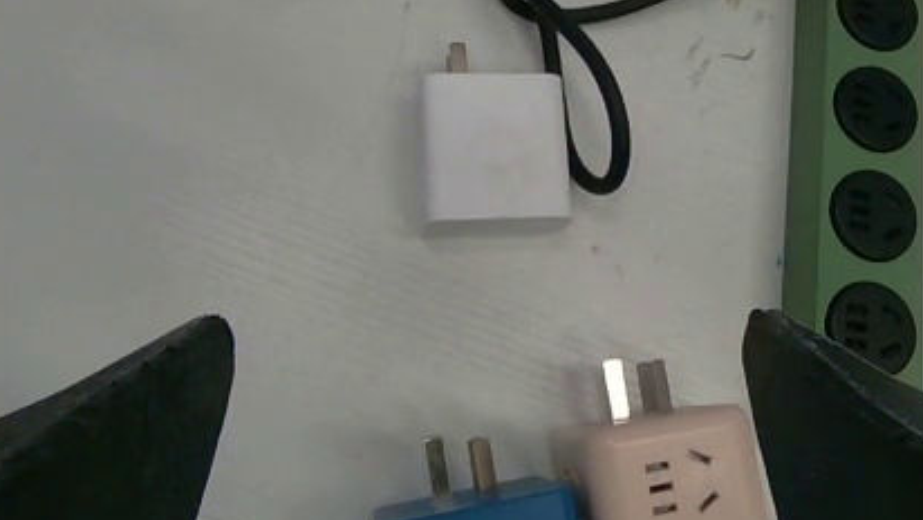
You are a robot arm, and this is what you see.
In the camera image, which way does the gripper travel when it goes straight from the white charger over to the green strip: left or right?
right
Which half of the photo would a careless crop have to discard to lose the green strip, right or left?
right
